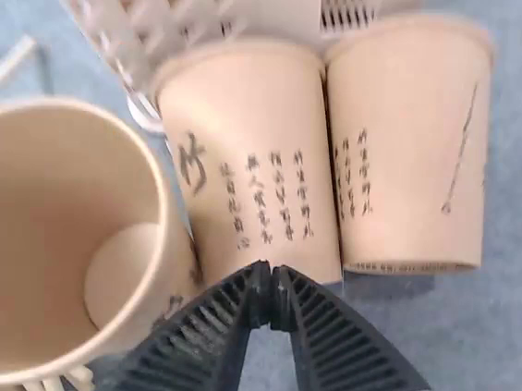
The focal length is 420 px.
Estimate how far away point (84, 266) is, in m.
0.19
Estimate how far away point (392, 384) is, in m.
0.08
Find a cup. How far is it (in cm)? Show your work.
Pixel: (409, 81)
Edges: (332, 143), (486, 143)
Apparent size = 486 − 332 = 154 px
True size ≈ 5.6 cm
Distance = focal length × true size ÷ apparent size = 420 × 5.6 ÷ 154 = 15.3 cm
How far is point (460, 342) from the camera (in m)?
0.18
